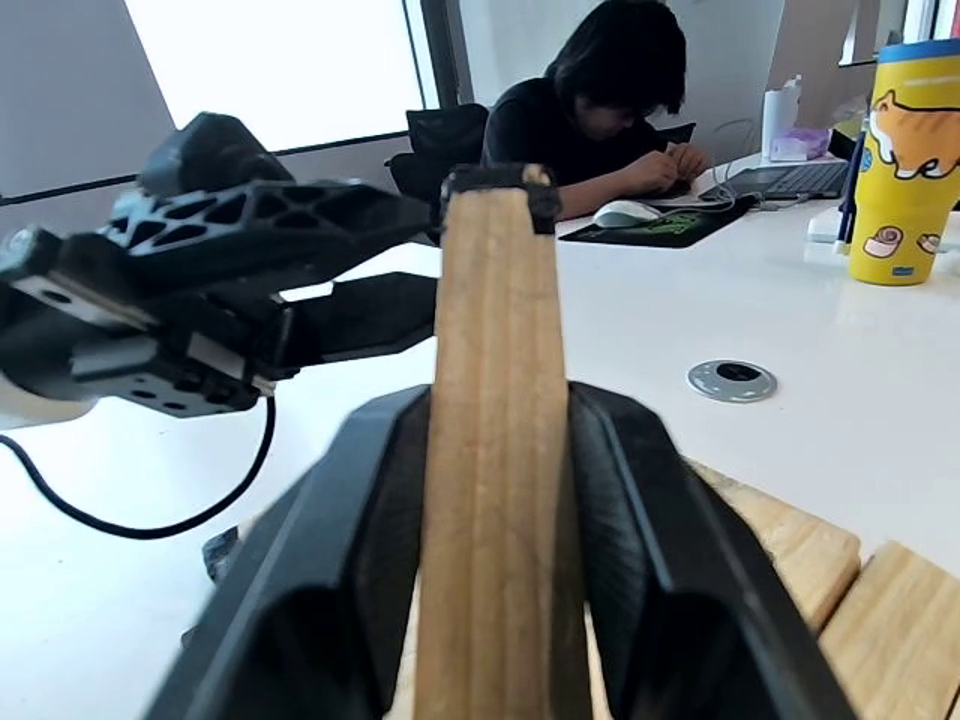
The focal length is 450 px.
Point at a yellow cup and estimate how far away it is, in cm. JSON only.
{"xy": [900, 144], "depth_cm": 39.3}
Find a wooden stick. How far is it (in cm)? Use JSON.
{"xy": [495, 495], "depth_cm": 8.2}
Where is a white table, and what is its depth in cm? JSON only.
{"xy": [122, 629], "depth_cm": 22.0}
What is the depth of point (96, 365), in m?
0.12
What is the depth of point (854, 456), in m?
0.25
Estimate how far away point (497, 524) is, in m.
0.08
